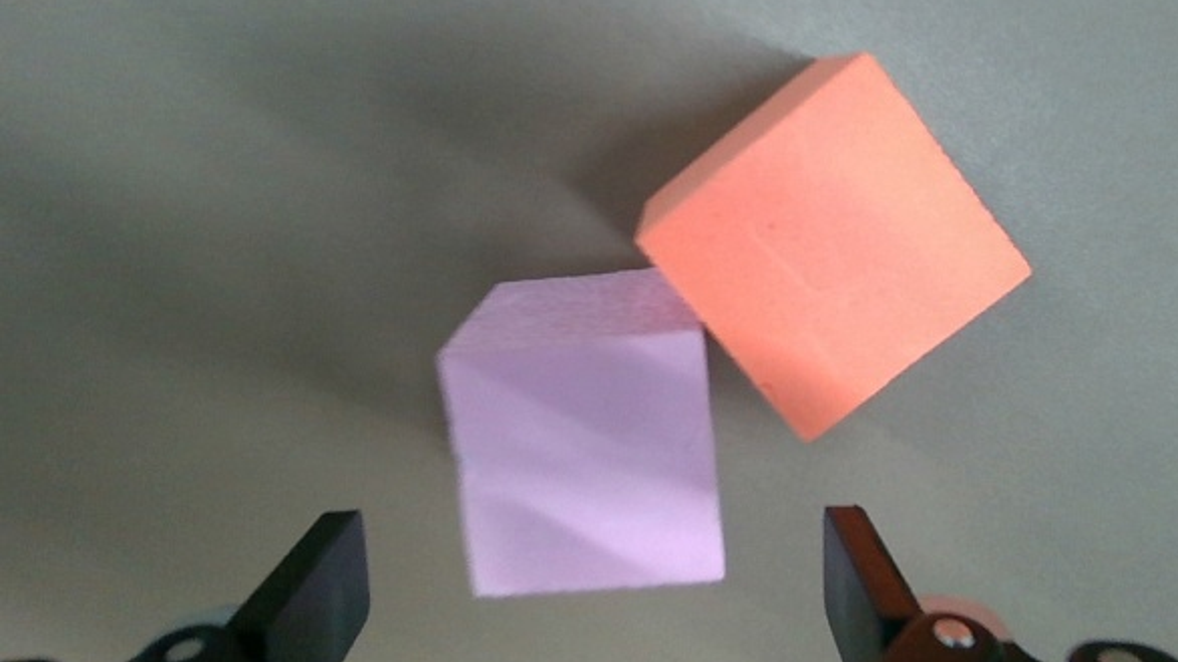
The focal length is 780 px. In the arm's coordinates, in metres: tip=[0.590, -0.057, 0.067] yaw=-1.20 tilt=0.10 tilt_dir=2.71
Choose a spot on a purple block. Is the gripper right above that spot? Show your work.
Purple block: pixel (573, 375)
Spot straight below the gripper: (601, 498)
Offset right in the picture ≈ -0.005 m
Offset up in the picture ≈ 0.028 m
Picture right, in the arm's axes = (cos(yaw), sin(yaw)) = (cos(-1.20), sin(-1.20)) = (0.362, -0.932)
Picture up, in the arm's axes = (-sin(yaw), cos(yaw)) = (0.932, 0.362)
Move = offset right · picture right + offset up · picture up = -0.005 · (0.362, -0.932) + 0.028 · (0.932, 0.362) = (0.024, 0.015) m
Goal = tip + move = (0.590, -0.057) + (0.024, 0.015) = (0.614, -0.042) m
Length of the move = √(0.024² + 0.015²) = 0.028 m
Lined up (within 0.02 m)? 0.028 ≥ 0.02, so no
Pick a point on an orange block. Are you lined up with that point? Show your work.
Orange block: pixel (829, 242)
Spot straight below the gripper: (601, 498)
Offset right in the picture ≈ 0.047 m
Offset up in the picture ≈ 0.058 m
Picture right, in the arm's axes = (cos(yaw), sin(yaw)) = (cos(-1.20), sin(-1.20)) = (0.362, -0.932)
Picture up, in the arm's axes = (-sin(yaw), cos(yaw)) = (0.932, 0.362)
Move = offset right · picture right + offset up · picture up = 0.047 · (0.362, -0.932) + 0.058 · (0.932, 0.362) = (0.071, -0.023) m
Goal = tip + move = (0.590, -0.057) + (0.071, -0.023) = (0.661, -0.080) m
Length of the move = √(0.071² + (-0.023)²) = 0.075 m
Lined up (within 0.02 m)? 0.075 ≥ 0.02, so no
